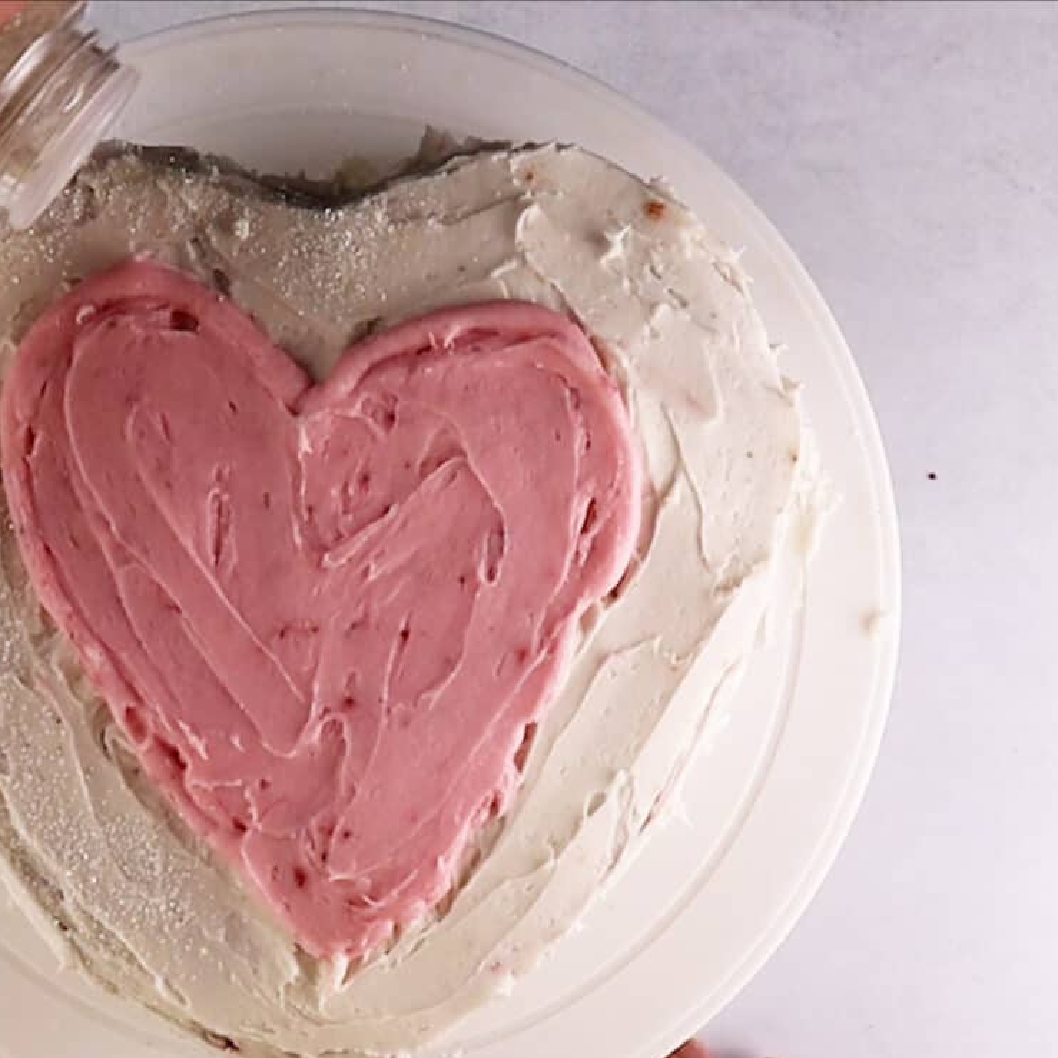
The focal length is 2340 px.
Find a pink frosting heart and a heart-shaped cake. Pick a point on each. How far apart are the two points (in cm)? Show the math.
Pink frosting heart: at (319, 569), depth ≈ 55.8 cm
Heart-shaped cake: at (319, 566), depth ≈ 55.8 cm
Difference across the image ≈ 0.1 cm
Depth difference = 55.8 - 55.8 = 0.0 cm
Total distance = √(difference across the image² + depth difference²) = √(0.1² + 0.0²) = 0.1 cm
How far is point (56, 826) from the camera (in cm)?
57.4
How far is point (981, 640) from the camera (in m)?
0.66
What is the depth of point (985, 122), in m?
0.65
